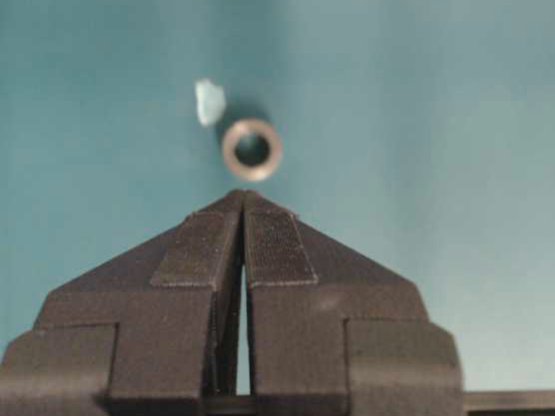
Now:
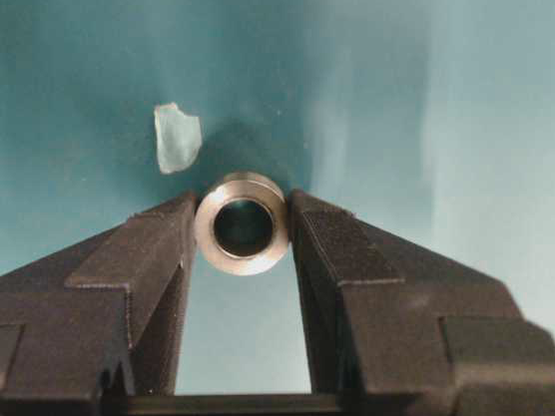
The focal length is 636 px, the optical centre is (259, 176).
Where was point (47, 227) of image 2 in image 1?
[132, 161]
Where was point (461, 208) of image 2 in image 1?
[388, 135]
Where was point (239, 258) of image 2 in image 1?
[250, 168]
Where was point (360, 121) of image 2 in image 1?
[320, 84]
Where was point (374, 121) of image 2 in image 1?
[328, 83]
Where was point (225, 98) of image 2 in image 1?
[237, 75]
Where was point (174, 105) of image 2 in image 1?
[207, 80]
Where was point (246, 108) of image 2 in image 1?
[250, 80]
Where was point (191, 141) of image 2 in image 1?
[219, 102]
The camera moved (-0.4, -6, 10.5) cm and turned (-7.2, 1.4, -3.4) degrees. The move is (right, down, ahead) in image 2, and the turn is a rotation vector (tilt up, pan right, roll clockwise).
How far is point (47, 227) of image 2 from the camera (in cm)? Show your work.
Same point in image 1: (132, 161)
Lens distortion: small
Without the rotation = (132, 161) rotated by (7.2, -1.4, 3.4) degrees = (118, 72)
Disparity in y = 72 - 227 = -155 px
Pixels from centre = 72 - 176 = -104 px
Depth = (focal length × move down - pixels from centre × move ahead) / disparity = (636 × (-6) - (-104) × 10.5) / (-155) = (-3816 - (-1092)) / (-155) = -2724 / (-155) = 17.6 cm
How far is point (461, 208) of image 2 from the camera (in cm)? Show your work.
Same point in image 1: (388, 135)
Lens distortion: small
Without the rotation = (388, 135) rotated by (7.2, -1.4, 3.4) degrees = (378, 62)
Disparity in y = 62 - 208 = -146 px
Pixels from centre = 62 - 176 = -114 px
Depth = (focal length × move down - pixels from centre × move ahead) / disparity = (636 × (-6) - (-114) × 10.5) / (-146) = (-3816 - (-1197)) / (-146) = -2619 / (-146) = 17.9 cm
